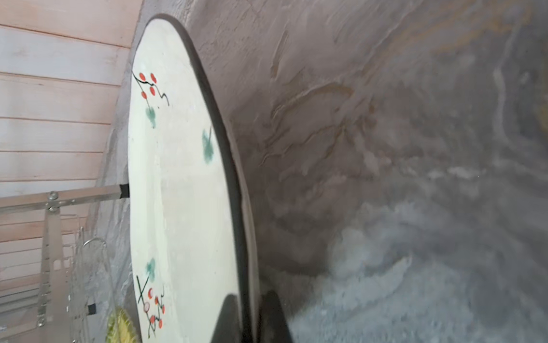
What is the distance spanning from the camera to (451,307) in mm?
113

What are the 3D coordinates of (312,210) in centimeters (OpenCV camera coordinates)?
(1.7, 1.6, 15.6)

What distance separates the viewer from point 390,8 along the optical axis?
0.382 feet

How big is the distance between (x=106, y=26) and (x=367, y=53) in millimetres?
349

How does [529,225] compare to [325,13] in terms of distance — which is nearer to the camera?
[529,225]

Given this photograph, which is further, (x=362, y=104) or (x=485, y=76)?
(x=362, y=104)

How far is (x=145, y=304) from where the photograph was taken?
220 millimetres

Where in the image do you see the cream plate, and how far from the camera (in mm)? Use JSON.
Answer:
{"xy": [179, 203], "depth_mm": 173}

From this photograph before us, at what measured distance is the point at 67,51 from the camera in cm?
36.0

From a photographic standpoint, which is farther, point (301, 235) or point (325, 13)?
point (301, 235)

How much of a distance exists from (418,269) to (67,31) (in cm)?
40.5

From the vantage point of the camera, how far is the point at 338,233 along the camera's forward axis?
0.145 meters

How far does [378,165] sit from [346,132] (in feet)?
0.061

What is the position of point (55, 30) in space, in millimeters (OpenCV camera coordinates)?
(-249, -150, 334)

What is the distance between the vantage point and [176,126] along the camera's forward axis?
0.535 ft

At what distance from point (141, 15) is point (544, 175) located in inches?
13.95

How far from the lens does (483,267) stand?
105 mm

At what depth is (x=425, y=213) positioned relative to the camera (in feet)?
0.381
